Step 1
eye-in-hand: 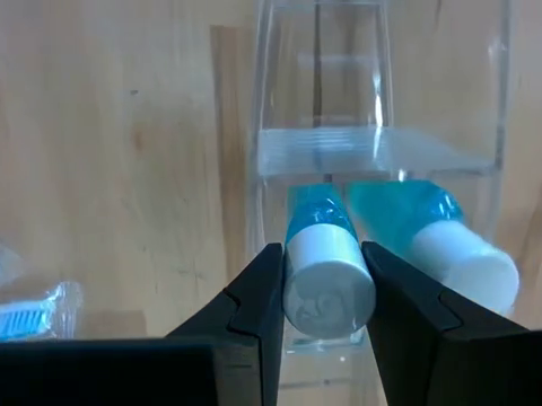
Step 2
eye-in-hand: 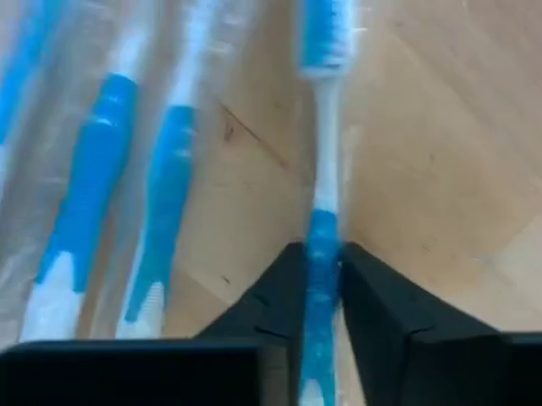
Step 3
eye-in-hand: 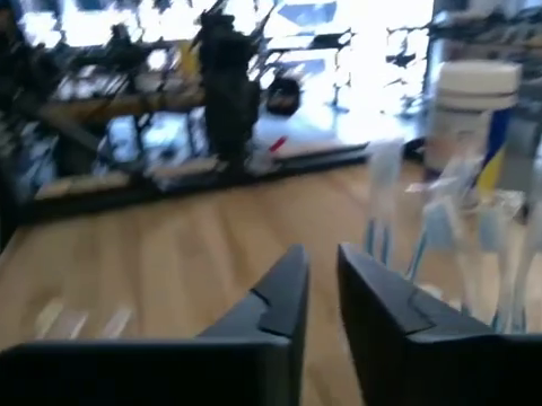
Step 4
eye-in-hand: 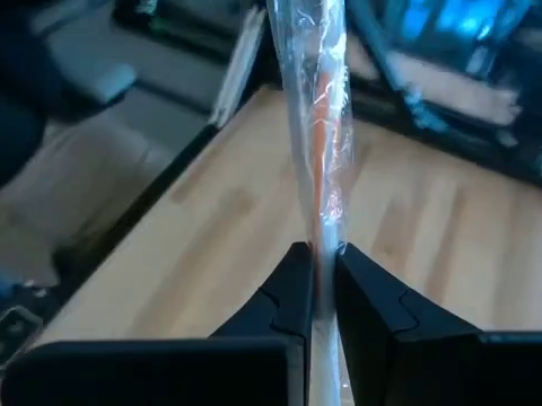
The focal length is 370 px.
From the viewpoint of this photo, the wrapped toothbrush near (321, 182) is 0.094 m away.
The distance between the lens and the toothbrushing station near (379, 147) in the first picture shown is 0.158 m.
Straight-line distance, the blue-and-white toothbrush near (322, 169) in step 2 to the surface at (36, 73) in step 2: 0.072 m.
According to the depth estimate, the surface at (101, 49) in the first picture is 0.146 m from the camera.
